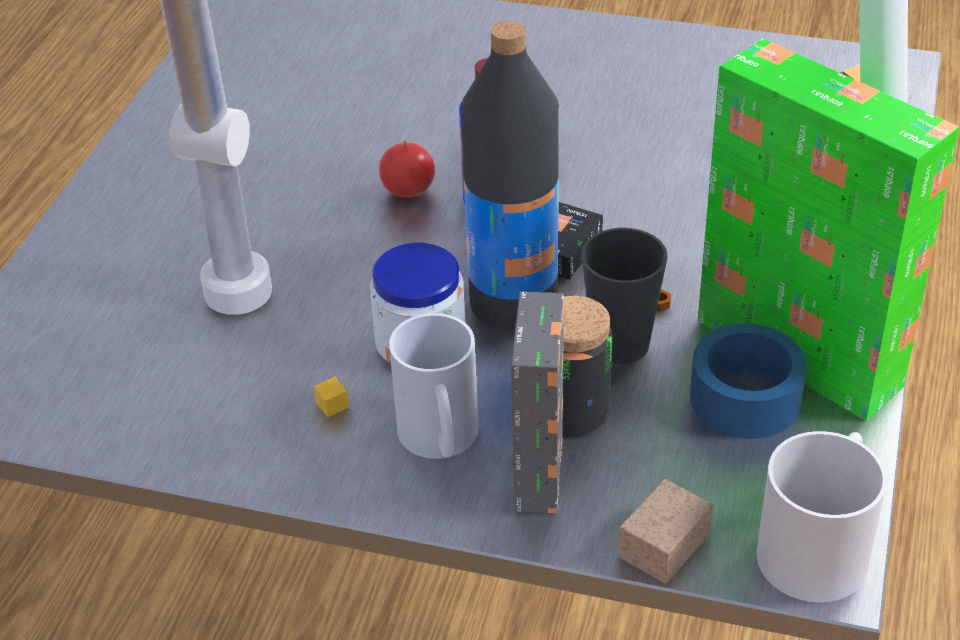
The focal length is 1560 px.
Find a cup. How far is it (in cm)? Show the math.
Position in the image: (627, 296)
Edges: (585, 288), (657, 302)
Apparent size = sqrt((657 - 585)^2 + (302 - 288)^2) = 73 px
Real size ≈ 6.8 cm
Depth = focal length * real size / apparent size = 1560 * 6.8 / 73 = 145.3 cm
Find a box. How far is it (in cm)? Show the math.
Position in the image: (665, 530)
Edges: (633, 565), (695, 495)
Apparent size = sqrt((695 - 633)^2 + (565 - 495)^2) = 94 px
Real size ≈ 7.8 cm
Depth = focal length * real size / apparent size = 1560 * 7.8 / 94 = 129.4 cm
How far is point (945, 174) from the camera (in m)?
1.27
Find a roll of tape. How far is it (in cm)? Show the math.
Position in the image: (749, 356)
Edges: (692, 372), (802, 389)
Apparent size = sqrt((802 - 692)^2 + (389 - 372)^2) = 111 px
Real size ≈ 9.8 cm
Depth = focal length * real size / apparent size = 1560 * 9.8 / 111 = 137.7 cm
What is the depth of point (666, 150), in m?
1.73
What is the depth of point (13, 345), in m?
1.53
